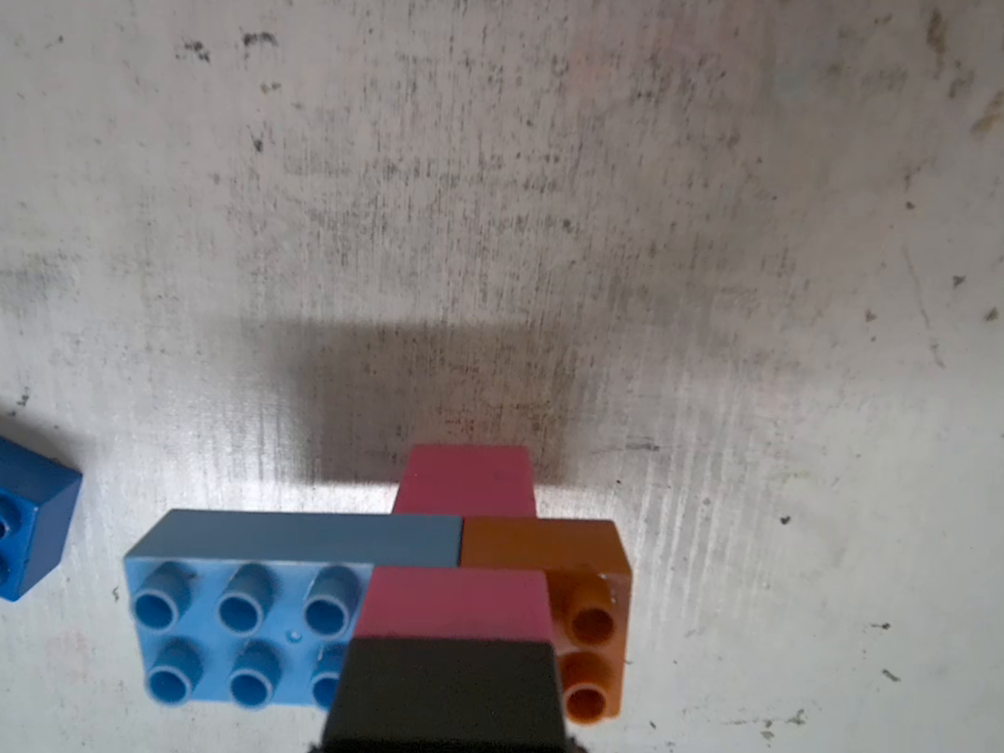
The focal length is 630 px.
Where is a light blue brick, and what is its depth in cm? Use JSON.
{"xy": [242, 584], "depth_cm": 11.3}
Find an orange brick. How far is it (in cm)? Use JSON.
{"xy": [572, 550], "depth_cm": 11.9}
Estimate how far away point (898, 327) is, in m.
0.156
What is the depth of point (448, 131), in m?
0.147
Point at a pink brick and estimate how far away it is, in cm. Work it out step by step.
Location: (460, 480)
Opposite edges: (402, 478), (533, 482)
Span in pixels = sqrt((533 - 402)**2 + (482 - 478)**2) = 131 px
Real span ~ 3.1 cm
Depth = focal length * real span / span in pixels = 630 * 3.1 / 131 = 14.9 cm
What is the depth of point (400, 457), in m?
0.171
